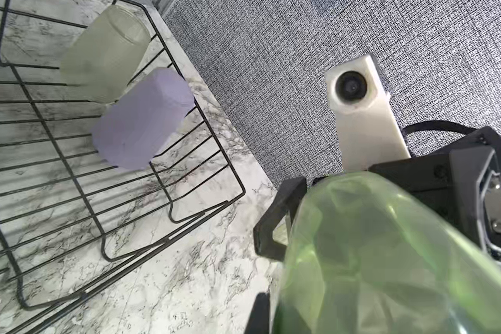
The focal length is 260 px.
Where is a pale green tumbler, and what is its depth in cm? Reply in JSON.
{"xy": [107, 54], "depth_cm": 33.7}
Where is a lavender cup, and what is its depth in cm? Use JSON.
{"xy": [144, 118], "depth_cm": 32.4}
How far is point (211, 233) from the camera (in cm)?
47.3
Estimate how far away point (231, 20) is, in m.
0.68
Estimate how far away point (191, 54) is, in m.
0.75
